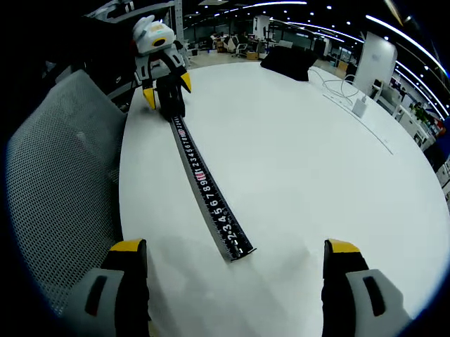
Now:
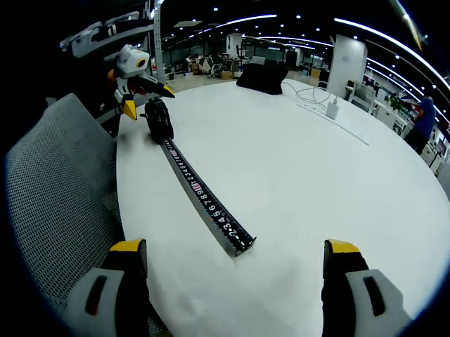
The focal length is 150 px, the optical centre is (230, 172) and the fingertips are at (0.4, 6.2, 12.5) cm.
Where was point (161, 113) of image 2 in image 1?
[172, 89]
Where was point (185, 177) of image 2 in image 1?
[189, 163]
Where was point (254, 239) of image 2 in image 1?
[254, 250]
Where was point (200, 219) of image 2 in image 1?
[199, 214]
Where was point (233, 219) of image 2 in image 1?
[234, 220]
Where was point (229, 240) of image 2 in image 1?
[226, 244]
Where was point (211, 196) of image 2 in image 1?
[215, 189]
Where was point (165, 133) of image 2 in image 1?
[176, 110]
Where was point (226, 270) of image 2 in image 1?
[222, 275]
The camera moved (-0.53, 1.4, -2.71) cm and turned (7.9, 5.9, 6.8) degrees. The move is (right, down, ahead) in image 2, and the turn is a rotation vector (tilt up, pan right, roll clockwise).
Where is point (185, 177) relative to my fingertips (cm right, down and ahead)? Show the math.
Match in image 1: (189, 163)
Lens distortion: too large to triangulate
Estimated depth ≈ 20.7 cm
Right of the camera ≈ -6.5 cm
Down from the camera ≈ 0.8 cm
Offset = (right, down, depth) − fingertips = (-6.5, 0.8, 20.7) − (0.4, 6.2, 12.5) = (-6.9, -5.4, 8.2) cm
Would closing now pinch that exact spot? no
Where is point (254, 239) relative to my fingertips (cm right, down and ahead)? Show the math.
Match in image 1: (254, 250)
Lens distortion: noticeable, but triangulation still works here
Corrected for the turn = (254, 250) rotated by (-7.9, -5.9, -6.8) degrees = (251, 274)
Disparity in y = 274 − 239 = 35 px
Pixels from centre = 274 − 172 = 102 px
Depth = (focal length × move down − pixels from centre × move ahead) / disparity = (150 × 1.4 − 102 × (-2.71)) / 35 = (210 − (-276.42)) / 35 = 486.42 / 35 = 13.9 cm
Right of the camera ≈ 2.4 cm
Down from the camera ≈ 6.8 cm
Offset = (right, down, depth) − fingertips = (2.4, 6.8, 13.9) − (0.4, 6.2, 12.5) = (2.0, 0.6, 1.4) cm
Would closing now pinch that exact spot? maybe
